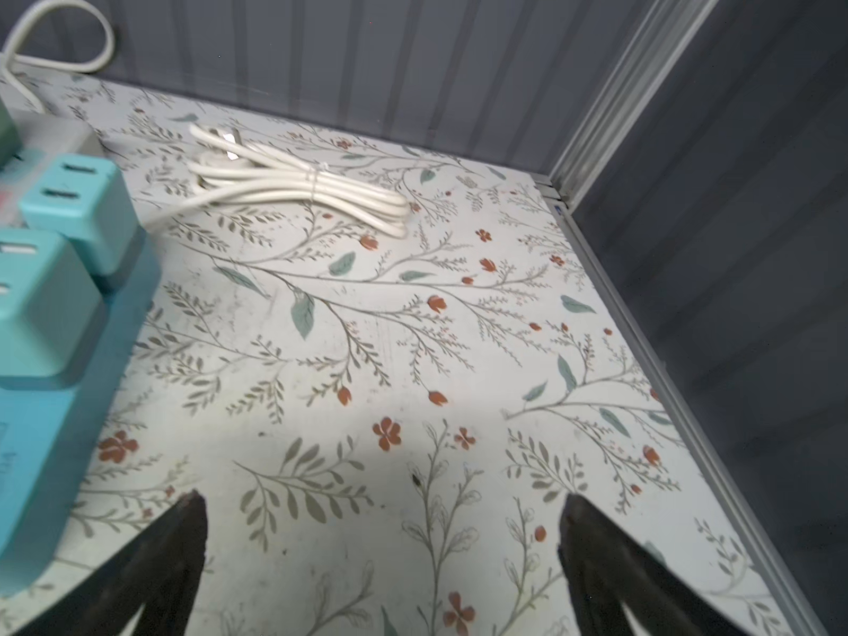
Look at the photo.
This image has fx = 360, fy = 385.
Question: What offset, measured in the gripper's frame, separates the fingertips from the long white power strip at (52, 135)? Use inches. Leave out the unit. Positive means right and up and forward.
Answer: [-8.5, 3.1, 7.9]

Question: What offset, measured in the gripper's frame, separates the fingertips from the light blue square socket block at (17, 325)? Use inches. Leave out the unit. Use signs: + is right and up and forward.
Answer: [-4.6, 1.2, 1.6]

